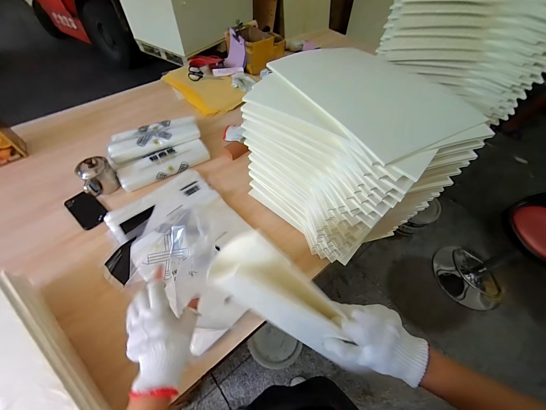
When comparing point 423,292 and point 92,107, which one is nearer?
point 92,107

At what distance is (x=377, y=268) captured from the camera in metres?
1.449

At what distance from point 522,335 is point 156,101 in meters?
2.168

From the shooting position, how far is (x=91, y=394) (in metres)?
0.398

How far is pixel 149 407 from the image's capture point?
0.914 feet

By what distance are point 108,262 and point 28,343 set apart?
0.216m

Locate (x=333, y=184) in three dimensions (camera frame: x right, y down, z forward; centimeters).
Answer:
(11.4, -3.9, 44.3)

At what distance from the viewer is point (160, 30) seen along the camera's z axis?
220.7 cm

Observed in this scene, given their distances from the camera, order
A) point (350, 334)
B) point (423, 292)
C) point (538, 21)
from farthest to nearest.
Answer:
point (423, 292) → point (538, 21) → point (350, 334)

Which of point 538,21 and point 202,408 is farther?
point 202,408

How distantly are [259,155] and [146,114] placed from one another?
0.646 metres

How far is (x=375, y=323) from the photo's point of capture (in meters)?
0.331

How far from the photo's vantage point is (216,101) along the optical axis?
3.378 feet

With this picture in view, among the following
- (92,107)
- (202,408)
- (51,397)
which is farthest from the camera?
(202,408)

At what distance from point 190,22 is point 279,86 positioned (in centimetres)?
200.9

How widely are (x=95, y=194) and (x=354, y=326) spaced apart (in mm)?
805

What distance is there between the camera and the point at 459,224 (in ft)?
4.947

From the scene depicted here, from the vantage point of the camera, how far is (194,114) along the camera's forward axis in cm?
98.8

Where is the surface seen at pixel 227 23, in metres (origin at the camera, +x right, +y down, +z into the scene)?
(-0.391, -1.573, 2.031)

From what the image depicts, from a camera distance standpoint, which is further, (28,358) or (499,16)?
(499,16)

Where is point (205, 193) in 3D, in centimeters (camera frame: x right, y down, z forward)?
(-21.5, -3.8, 74.6)

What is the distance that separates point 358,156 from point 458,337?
1.417 metres

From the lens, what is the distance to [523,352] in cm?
119.3
